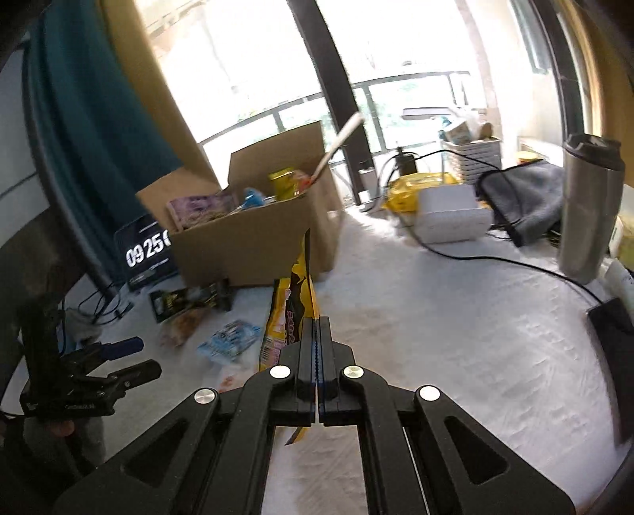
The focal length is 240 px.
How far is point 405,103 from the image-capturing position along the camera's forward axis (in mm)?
1587

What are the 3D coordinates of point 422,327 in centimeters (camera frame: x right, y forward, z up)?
(11.3, 23.0, -7.1)

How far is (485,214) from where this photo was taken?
0.228 m

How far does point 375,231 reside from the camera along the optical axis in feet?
1.367

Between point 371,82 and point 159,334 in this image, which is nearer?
point 159,334

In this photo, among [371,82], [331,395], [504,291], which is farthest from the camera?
[371,82]

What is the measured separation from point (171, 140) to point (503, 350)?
0.681 meters

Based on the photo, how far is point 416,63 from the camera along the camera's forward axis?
137.3 cm

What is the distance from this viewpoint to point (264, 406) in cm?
6.2

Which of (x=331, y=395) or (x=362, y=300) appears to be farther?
(x=362, y=300)

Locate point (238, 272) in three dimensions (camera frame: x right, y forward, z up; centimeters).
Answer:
(-11.6, 36.6, -2.1)

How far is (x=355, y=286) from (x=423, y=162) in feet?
1.001

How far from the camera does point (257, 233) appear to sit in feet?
1.077

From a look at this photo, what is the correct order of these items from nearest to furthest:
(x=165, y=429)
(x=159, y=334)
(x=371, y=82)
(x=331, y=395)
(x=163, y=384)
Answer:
(x=165, y=429)
(x=331, y=395)
(x=163, y=384)
(x=159, y=334)
(x=371, y=82)

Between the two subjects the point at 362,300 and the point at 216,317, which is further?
the point at 216,317

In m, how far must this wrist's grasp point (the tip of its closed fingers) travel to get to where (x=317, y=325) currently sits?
0.018

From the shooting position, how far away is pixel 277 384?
0.240 ft

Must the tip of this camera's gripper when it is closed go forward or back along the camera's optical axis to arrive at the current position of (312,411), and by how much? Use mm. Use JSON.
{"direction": "back", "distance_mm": 61}

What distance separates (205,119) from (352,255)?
2026 mm

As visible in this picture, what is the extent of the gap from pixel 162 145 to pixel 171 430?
0.580 m

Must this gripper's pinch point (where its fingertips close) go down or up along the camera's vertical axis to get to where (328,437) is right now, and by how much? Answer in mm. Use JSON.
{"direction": "down", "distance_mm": 117}

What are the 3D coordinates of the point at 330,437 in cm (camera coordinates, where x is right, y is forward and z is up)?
(1.4, 16.8, -15.3)

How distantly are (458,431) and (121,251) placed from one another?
0.732m

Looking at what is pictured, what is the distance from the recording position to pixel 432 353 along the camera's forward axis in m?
0.200

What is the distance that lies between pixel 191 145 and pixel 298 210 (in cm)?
38.1

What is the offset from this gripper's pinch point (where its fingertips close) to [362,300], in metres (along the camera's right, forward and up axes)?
(0.059, 0.167, -0.015)

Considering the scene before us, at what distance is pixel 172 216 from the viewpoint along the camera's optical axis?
403 millimetres
